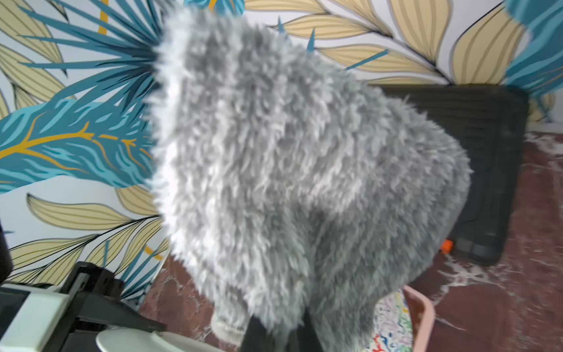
What's the depth of the point at (527,81) in this frame? [centimeters] Number only.
Answer: 36.6
The point at (437,23): more than 70 centimeters from the lens or not? Reply YES or NO.
Answer: NO
If I'm looking through this camera, how far away is the point at (218,309)? [centimeters] Number only.
Answer: 8.1
distance from camera to the point at (277,27)? [centimeters] Number only.
Answer: 50.0
Could you estimate how far the point at (540,82) is from the camera? [centimeters] Number only.
Answer: 35.9
What is the depth value of the point at (512,80)? [centimeters] Number only.
Answer: 37.5
is the camera less than 25 centimeters away from the point at (460,270)
Reply YES or NO.
Answer: NO
